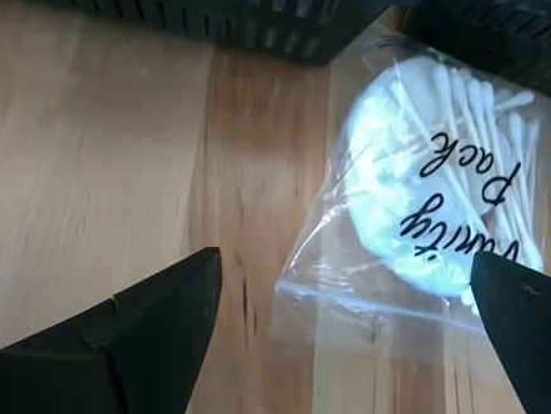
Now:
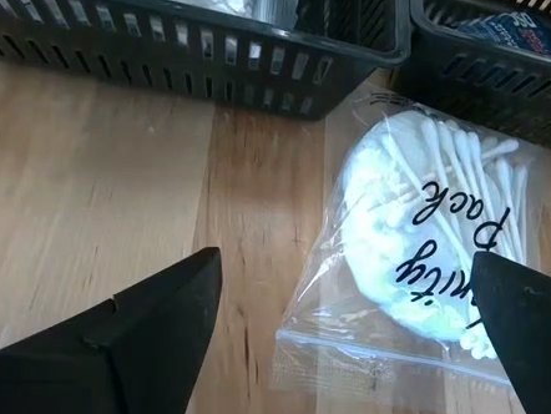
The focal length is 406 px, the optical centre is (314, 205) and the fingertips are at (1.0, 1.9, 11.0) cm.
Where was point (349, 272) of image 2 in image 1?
[351, 224]
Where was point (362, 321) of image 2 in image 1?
[363, 274]
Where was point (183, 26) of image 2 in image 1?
out of view
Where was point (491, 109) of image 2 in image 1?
[508, 57]
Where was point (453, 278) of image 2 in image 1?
[458, 233]
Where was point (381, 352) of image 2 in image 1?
[381, 306]
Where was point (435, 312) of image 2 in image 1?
[438, 267]
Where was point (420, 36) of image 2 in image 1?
out of view
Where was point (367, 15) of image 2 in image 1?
out of view
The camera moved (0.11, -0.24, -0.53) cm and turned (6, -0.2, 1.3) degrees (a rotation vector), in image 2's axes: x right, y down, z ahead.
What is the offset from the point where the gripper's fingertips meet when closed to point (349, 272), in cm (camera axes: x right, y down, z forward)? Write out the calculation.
Same point in image 1: (351, 224)
Lens distortion: small
Corrected for the turn = (351, 224) rotated by (-6, 0.2, -1.3) degrees = (354, 266)
Parallax in y = 266 − 272 = -6 px, too small to triangulate
Depth ≈ 12.5 cm
Right of the camera = (x − centre x) × depth ÷ focal length = (349 − 314) × 12.5 ÷ 406 = 1.1 cm
Down from the camera = (y − centre y) × depth ÷ focal length = (272 − 205) × 12.5 ÷ 406 = 2.1 cm
From the fingertips = (right, down, depth) − fingertips = (1.1, 2.1, 12.5) − (1.0, 1.9, 11.0) = (0.1, 0.2, 1.5) cm
Between the fingers? maybe
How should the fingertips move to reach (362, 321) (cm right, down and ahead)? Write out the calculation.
Same point in image 1: (363, 274)
Lens distortion: small
Corrected for the turn = (363, 274) rotated by (-6, 0.2, -1.3) degrees = (368, 318)
Parallax in x = 368 − 362 = 6 px, too small to triangulate
Depth ≈ 12.3 cm
Right of the camera = (x − centre x) × depth ÷ focal length = (362 − 314) × 12.3 ÷ 406 = 1.5 cm
Down from the camera = (y − centre y) × depth ÷ focal length = (321 − 205) × 12.3 ÷ 406 = 3.5 cm
From the fingertips = (right, down, depth) − fingertips = (1.5, 3.5, 12.3) − (1.0, 1.9, 11.0) = (0.5, 1.6, 1.3) cm
Between the fingers? no
